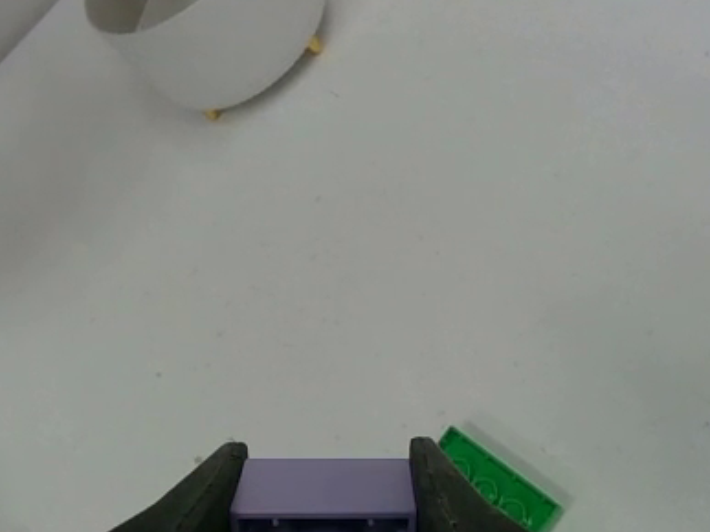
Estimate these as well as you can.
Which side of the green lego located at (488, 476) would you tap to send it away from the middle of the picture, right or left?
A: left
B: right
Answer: A
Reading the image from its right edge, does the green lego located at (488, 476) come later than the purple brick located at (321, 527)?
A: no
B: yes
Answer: A
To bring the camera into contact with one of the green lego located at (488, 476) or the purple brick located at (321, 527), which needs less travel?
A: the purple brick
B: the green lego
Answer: A
